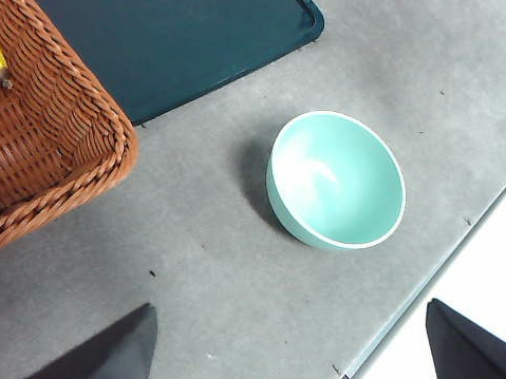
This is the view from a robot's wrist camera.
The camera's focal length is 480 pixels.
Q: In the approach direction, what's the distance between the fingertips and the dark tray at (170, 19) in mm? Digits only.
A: 366
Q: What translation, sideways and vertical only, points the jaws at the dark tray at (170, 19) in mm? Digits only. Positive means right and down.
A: (-113, -71)
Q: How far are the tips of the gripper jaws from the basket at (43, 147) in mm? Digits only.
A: 293
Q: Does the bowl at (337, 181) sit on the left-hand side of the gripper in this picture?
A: no
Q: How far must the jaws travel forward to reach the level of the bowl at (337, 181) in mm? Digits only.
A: 323
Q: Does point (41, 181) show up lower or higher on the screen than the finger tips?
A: higher
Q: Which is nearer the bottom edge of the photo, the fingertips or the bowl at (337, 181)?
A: the fingertips
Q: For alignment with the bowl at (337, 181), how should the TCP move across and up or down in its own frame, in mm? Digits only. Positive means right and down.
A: (41, 71)
